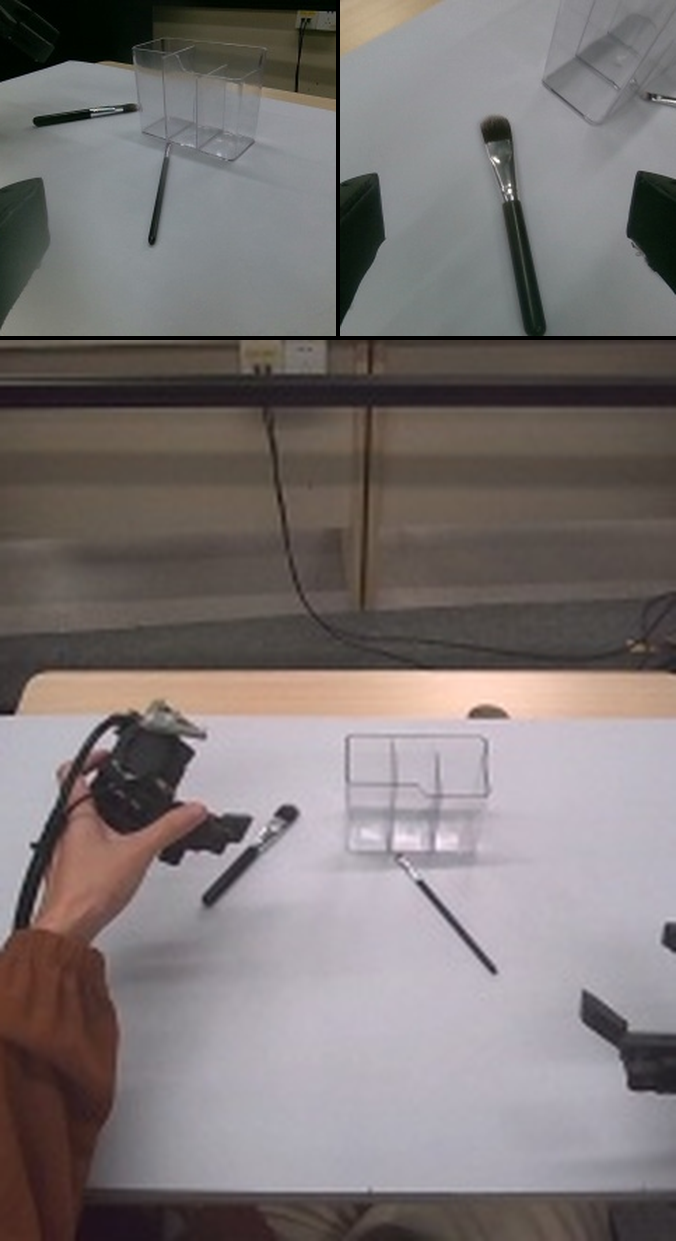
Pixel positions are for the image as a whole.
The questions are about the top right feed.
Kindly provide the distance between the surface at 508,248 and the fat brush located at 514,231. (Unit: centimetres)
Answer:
1.2cm
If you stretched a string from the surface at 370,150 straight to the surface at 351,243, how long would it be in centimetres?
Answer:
14.7cm
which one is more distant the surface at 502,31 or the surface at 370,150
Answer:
the surface at 502,31
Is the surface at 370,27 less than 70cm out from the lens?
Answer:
yes
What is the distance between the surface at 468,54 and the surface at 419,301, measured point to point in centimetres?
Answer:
19.0cm
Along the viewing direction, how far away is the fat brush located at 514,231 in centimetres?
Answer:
18.0cm
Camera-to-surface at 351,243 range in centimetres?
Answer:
7.2cm
